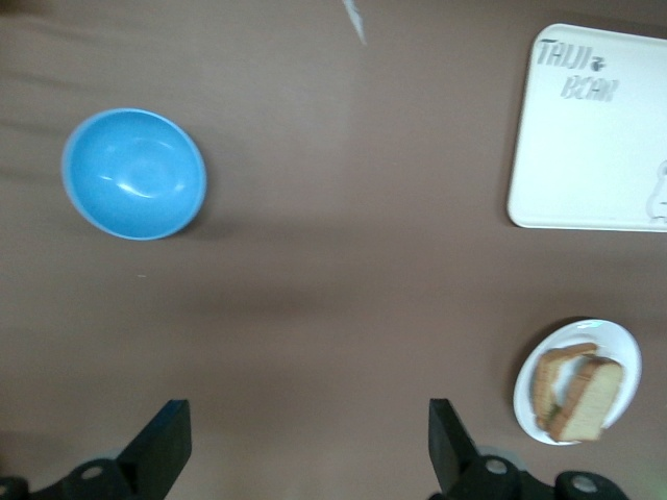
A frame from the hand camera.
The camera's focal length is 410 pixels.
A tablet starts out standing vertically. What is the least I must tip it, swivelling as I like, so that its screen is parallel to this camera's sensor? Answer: about 72°
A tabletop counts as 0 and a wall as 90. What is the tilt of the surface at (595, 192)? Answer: about 1°
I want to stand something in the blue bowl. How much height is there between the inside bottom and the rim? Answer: about 3.6 cm
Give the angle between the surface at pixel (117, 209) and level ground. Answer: about 37°
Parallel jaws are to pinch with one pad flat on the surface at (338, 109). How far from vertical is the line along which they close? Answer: about 0°
